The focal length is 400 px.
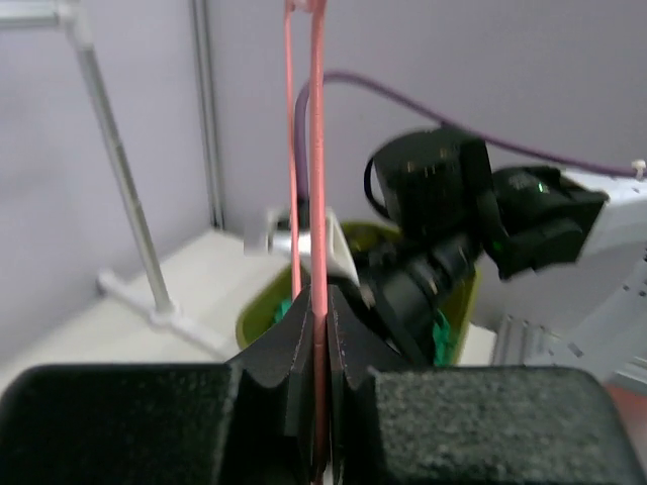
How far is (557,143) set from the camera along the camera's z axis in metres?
0.613

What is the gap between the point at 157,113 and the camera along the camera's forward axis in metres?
0.802

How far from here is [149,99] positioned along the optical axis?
0.775 m

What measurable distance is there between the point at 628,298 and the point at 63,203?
2.744 ft

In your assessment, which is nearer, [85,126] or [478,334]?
[85,126]

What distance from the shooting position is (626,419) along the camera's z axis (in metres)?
0.634

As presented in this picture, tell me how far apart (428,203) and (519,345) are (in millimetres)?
614

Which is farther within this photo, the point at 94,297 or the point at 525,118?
the point at 94,297

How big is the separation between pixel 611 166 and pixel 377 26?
0.427m

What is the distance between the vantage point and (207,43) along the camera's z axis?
0.831 metres

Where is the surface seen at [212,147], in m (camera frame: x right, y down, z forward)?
(-0.271, -0.244, 0.950)

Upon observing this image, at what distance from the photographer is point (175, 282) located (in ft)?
2.744

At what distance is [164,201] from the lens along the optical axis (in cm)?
89.4

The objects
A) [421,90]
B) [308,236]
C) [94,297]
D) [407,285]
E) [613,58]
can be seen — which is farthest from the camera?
[94,297]

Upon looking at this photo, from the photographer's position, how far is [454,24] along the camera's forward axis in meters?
0.602

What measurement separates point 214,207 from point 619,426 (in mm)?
1065

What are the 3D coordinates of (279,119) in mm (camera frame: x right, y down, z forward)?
(-99, -276, 847)
